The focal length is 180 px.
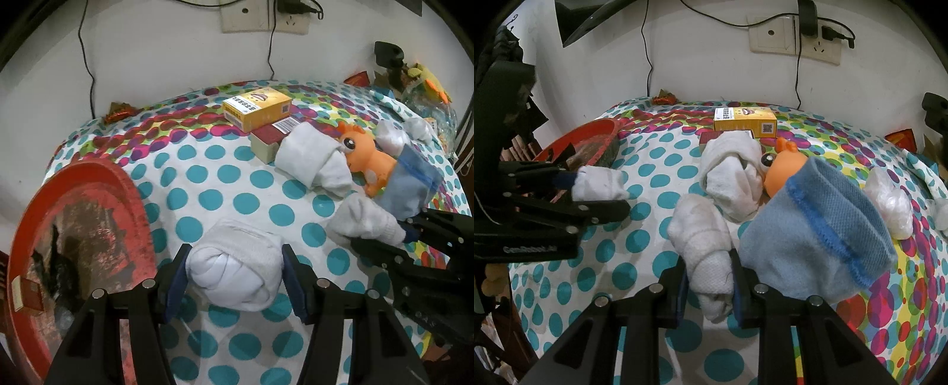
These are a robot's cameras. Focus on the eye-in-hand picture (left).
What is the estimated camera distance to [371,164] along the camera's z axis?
147 mm

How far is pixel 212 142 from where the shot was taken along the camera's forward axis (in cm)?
21.9

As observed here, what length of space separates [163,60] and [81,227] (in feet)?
0.992

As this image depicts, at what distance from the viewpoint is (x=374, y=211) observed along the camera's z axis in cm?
10.7

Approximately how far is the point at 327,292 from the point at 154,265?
0.105 m

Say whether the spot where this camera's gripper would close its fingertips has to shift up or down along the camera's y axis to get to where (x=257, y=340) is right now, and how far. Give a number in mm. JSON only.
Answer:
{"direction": "down", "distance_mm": 72}

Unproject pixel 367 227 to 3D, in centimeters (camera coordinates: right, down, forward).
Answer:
(9.6, 2.0, 10.7)

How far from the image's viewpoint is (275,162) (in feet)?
0.594

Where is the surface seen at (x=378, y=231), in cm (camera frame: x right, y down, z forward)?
(10.5, 2.3, 10.4)

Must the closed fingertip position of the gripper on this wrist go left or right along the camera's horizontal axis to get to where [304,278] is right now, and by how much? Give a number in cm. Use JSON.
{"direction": "right", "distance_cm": 3.4}

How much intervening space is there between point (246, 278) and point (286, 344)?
0.268ft

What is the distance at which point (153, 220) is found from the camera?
0.169 metres

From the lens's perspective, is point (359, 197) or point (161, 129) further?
point (161, 129)

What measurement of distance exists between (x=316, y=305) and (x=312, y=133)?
0.146m

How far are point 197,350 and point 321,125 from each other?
0.305 m

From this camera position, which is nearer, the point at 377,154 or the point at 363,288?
the point at 363,288

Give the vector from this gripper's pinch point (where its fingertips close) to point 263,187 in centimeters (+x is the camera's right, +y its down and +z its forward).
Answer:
(2.7, -4.8, 5.0)

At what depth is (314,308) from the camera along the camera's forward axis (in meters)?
0.063

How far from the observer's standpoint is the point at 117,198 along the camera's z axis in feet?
0.602

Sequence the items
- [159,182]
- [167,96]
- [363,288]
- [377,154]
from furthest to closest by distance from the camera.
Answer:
[167,96] → [159,182] → [377,154] → [363,288]

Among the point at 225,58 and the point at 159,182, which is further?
the point at 225,58

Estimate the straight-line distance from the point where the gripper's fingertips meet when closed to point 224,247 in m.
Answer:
0.043

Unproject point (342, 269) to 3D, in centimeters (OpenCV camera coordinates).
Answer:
(9.2, 6.0, 13.2)

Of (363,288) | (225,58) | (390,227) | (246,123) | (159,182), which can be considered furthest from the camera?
(225,58)

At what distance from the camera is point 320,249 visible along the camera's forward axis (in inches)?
5.67

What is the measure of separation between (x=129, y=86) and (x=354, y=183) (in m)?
0.405

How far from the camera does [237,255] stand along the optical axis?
0.088 m
